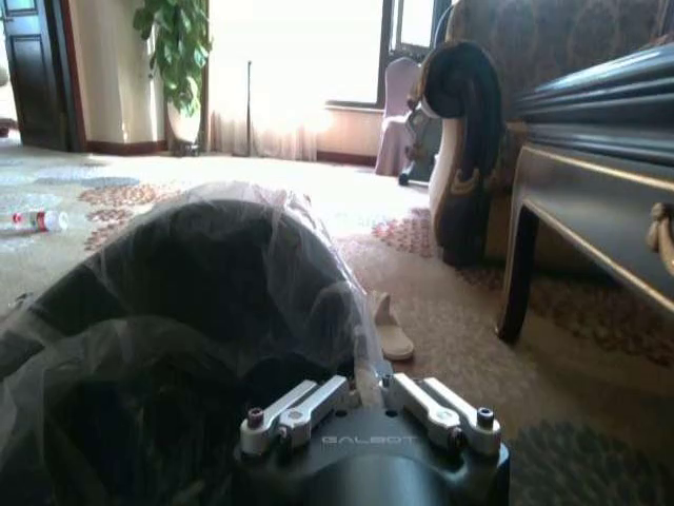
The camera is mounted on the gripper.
Is the point at (632, 76) farther from the camera than the point at (191, 124), or is it the other way around?
the point at (191, 124)
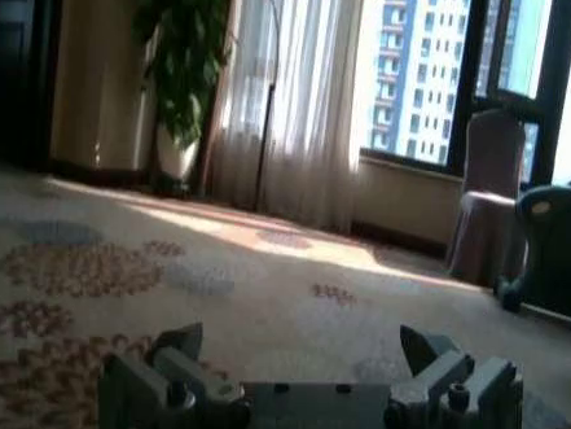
Is the point at (310, 371) farther from the camera than the point at (443, 305), or is it the other way around?
the point at (443, 305)
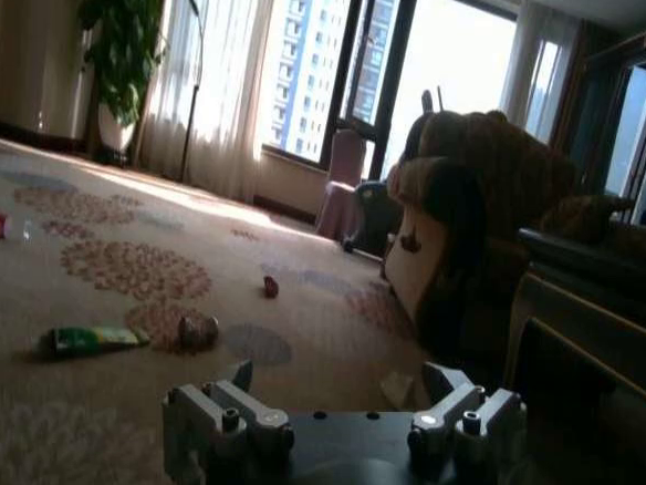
Is the point at (340, 217) farther from the camera than the point at (200, 297), or is it the other way around?
the point at (340, 217)
